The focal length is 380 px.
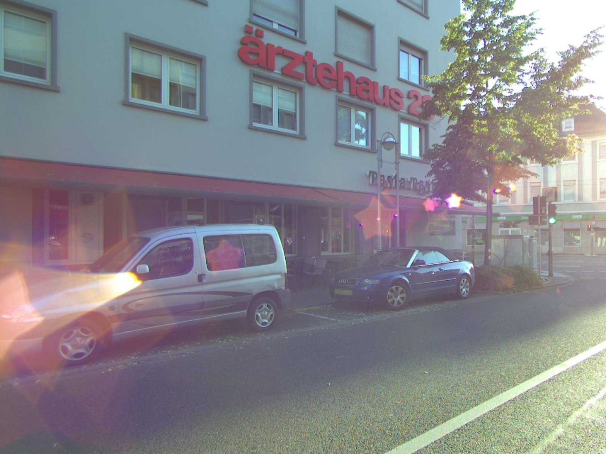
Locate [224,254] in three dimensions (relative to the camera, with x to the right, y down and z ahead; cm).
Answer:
(-138, 48, 675)

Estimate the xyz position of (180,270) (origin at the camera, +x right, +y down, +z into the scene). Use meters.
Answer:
(-1.78, 0.61, 5.61)

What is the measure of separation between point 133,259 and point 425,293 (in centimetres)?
639

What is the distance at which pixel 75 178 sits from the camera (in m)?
7.17

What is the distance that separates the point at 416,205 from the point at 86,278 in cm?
1054

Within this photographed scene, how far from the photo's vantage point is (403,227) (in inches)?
610

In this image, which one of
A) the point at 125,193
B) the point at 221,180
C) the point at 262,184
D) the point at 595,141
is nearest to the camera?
the point at 125,193

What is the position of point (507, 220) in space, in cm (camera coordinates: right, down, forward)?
(2168, -64, 3934)

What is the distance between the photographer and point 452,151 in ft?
42.0

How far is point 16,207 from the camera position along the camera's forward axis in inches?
324

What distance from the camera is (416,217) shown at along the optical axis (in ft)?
52.5

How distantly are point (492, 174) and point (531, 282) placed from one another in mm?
4144

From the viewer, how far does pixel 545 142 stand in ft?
36.1

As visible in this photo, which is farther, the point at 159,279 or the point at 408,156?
the point at 408,156

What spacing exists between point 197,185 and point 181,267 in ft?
11.9

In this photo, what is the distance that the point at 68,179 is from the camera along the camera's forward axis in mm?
7062

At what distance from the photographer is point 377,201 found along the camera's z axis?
11278 mm

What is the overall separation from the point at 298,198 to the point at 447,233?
1002 cm

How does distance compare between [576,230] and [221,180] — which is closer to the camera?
[221,180]

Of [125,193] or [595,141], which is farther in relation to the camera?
[595,141]

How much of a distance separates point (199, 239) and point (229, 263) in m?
0.81

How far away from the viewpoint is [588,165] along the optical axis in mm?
35627

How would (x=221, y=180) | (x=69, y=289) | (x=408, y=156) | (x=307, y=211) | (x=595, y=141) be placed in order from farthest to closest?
(x=595, y=141)
(x=408, y=156)
(x=307, y=211)
(x=221, y=180)
(x=69, y=289)
